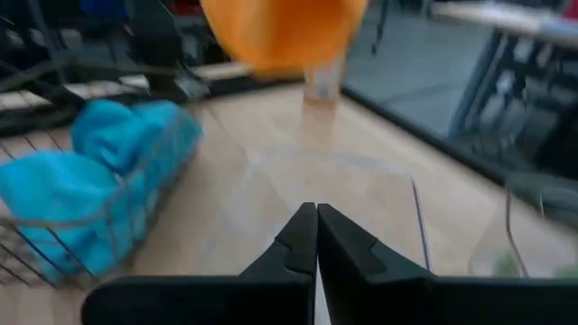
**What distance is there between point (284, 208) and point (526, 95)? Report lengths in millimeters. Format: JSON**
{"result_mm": 2653}

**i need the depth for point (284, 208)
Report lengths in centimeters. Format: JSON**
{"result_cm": 38.3}

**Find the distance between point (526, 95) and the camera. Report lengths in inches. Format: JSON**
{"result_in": 87.7}

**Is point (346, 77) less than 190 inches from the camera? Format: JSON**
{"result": true}

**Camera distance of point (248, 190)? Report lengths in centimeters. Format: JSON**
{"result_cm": 40.6}

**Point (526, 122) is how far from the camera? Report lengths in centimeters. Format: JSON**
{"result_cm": 212.6}

